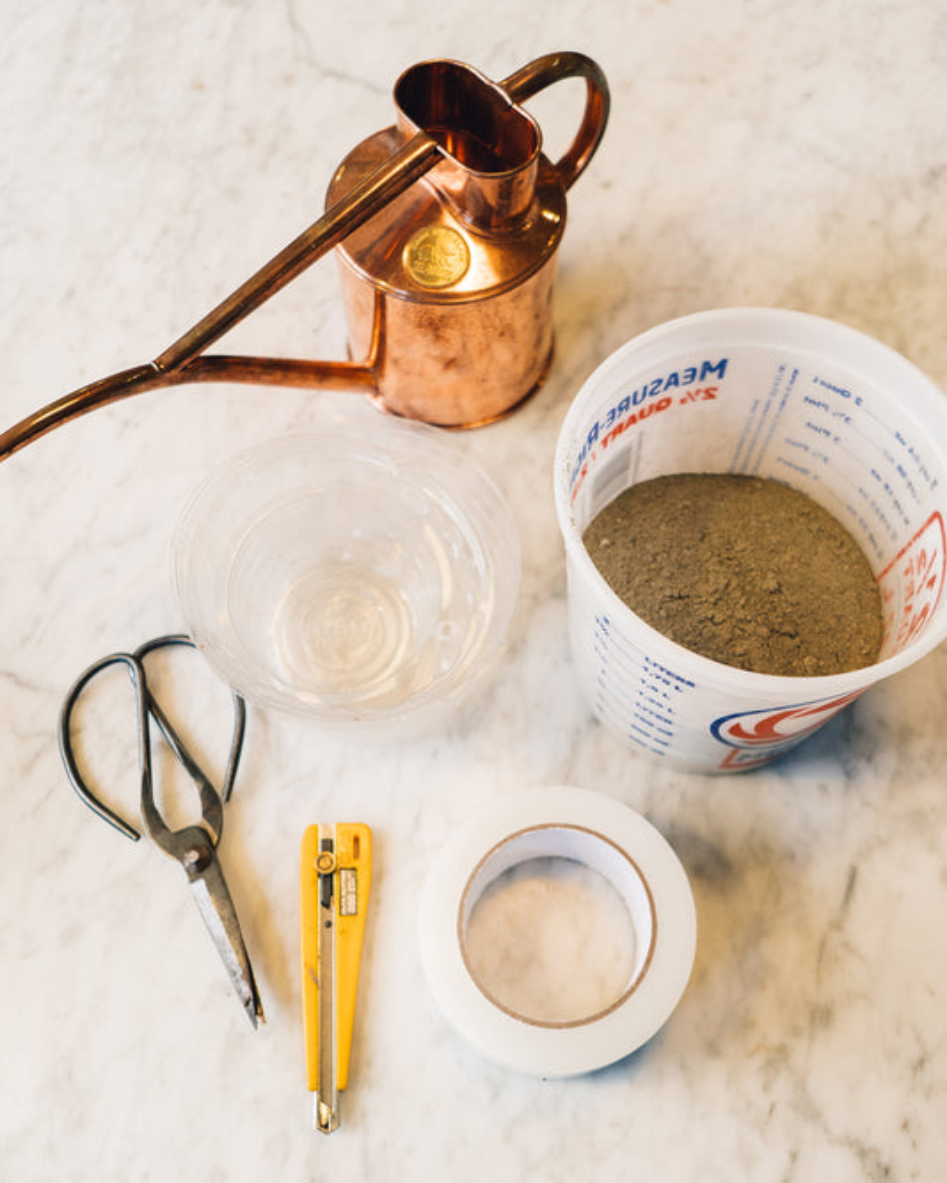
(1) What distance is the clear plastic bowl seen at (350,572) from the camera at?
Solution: 69.5 cm
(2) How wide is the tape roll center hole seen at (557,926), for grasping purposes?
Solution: 7.6 cm
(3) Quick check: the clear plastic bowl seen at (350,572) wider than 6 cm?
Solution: Yes
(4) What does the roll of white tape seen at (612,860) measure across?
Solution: 10.9 cm
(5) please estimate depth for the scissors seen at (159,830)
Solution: 63.9 cm
